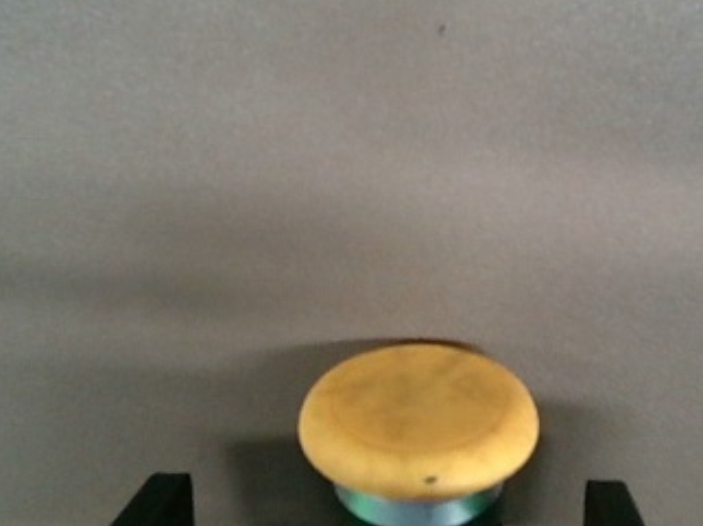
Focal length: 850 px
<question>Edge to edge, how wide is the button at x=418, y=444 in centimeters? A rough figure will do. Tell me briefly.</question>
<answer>Close to 4 cm.</answer>
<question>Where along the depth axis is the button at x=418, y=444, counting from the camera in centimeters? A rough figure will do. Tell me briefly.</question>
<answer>About 13 cm.</answer>
